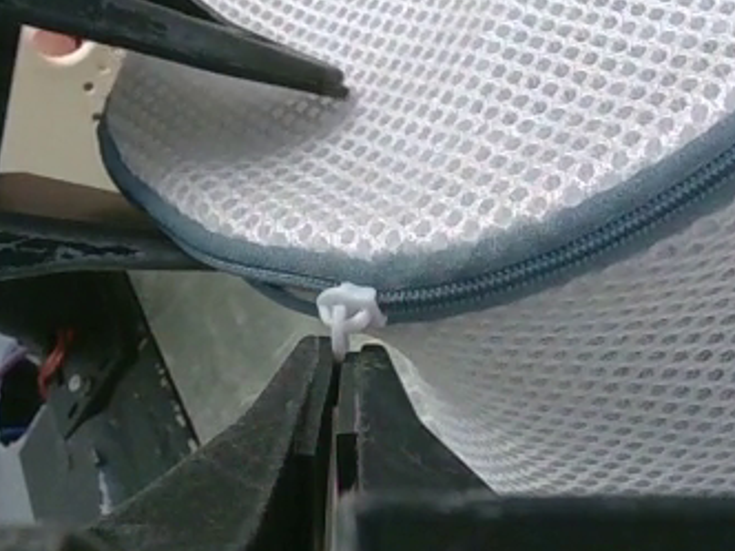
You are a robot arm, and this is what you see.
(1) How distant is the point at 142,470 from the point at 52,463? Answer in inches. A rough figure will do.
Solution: 4 in
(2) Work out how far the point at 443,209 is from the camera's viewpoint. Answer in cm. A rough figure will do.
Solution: 15 cm
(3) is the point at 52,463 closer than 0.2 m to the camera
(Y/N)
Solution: N
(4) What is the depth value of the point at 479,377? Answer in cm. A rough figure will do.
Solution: 17 cm
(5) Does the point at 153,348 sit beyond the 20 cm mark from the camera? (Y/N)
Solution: Y
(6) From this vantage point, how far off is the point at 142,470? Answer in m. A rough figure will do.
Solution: 0.49 m
